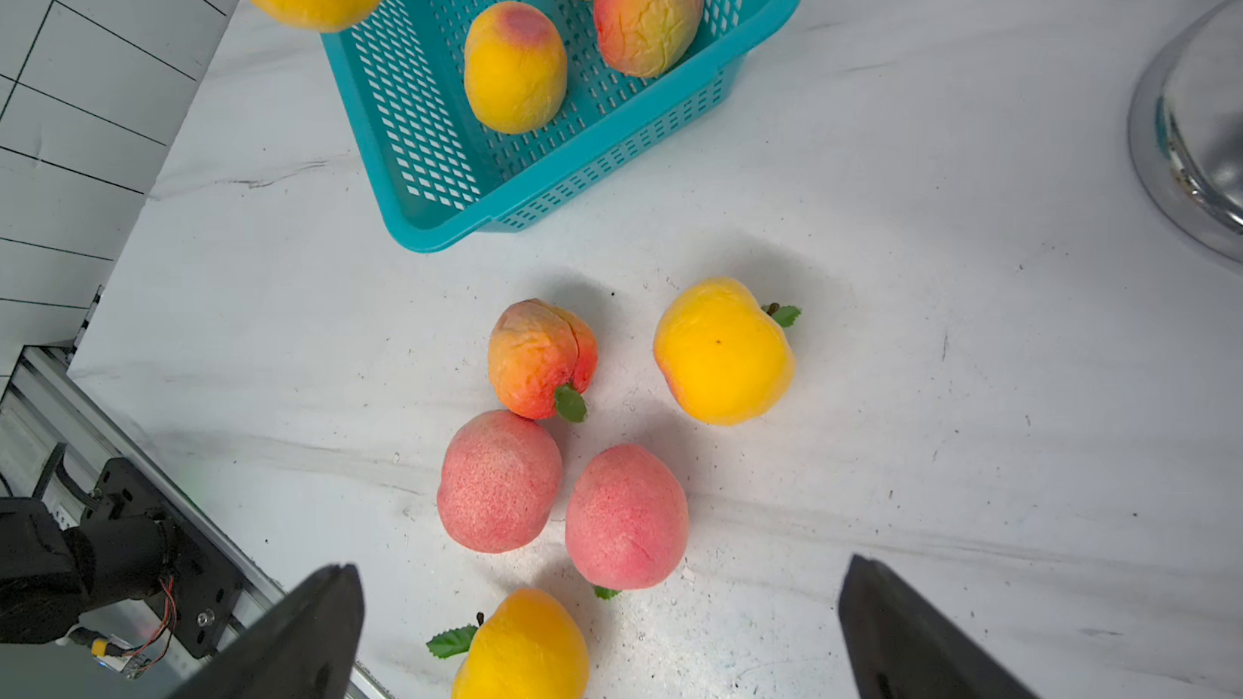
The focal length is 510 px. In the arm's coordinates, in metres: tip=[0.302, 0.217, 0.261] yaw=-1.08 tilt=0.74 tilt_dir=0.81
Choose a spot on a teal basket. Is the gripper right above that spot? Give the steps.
Teal basket: at (457, 176)
Going straight down, the gripper lands at: (704, 483)
Offset right in the image ≈ -0.169 m
Offset up in the image ≈ 0.201 m
Image right, in the arm's axes = (cos(yaw), sin(yaw)) = (cos(-1.08), sin(-1.08)) = (0.471, -0.882)
Image up, in the arm's axes = (-sin(yaw), cos(yaw)) = (0.882, 0.471)
Move = offset right × image right + offset up × image up = -0.169 × (0.471, -0.882) + 0.201 × (0.882, 0.471) = (0.098, 0.244) m
Target = tip + move = (0.302, 0.217) + (0.098, 0.244) = (0.400, 0.461) m
Distance to move = √(0.098² + 0.244²) = 0.263 m
Lined up (within 0.02 m)? 0.263 ≥ 0.02, so no
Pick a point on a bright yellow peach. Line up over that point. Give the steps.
Bright yellow peach: at (512, 44)
Going straight down, the gripper lands at: (704, 483)
Offset right in the image ≈ -0.108 m
Offset up in the image ≈ 0.258 m
Image right, in the arm's axes = (cos(yaw), sin(yaw)) = (cos(-1.08), sin(-1.08)) = (0.471, -0.882)
Image up, in the arm's axes = (-sin(yaw), cos(yaw)) = (0.882, 0.471)
Move = offset right × image right + offset up × image up = -0.108 × (0.471, -0.882) + 0.258 × (0.882, 0.471) = (0.177, 0.217) m
Target = tip + move = (0.302, 0.217) + (0.177, 0.217) = (0.479, 0.434) m
Distance to move = √(0.177² + 0.217²) = 0.280 m
Already lined up (within 0.02 m)? 0.280 ≥ 0.02, so no
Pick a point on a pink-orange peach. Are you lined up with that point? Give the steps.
Pink-orange peach: at (502, 458)
Going straight down, the gripper lands at: (704, 483)
Offset right in the image ≈ -0.109 m
Offset up in the image ≈ 0.014 m
Image right, in the arm's axes = (cos(yaw), sin(yaw)) = (cos(-1.08), sin(-1.08)) = (0.471, -0.882)
Image up, in the arm's axes = (-sin(yaw), cos(yaw)) = (0.882, 0.471)
Move = offset right × image right + offset up × image up = -0.109 × (0.471, -0.882) + 0.014 × (0.882, 0.471) = (-0.039, 0.103) m
Target = tip + move = (0.302, 0.217) + (-0.039, 0.103) = (0.263, 0.320) m
Distance to move = √((-0.039)² + 0.103²) = 0.110 m
Lined up (within 0.02 m)? 0.110 ≥ 0.02, so no
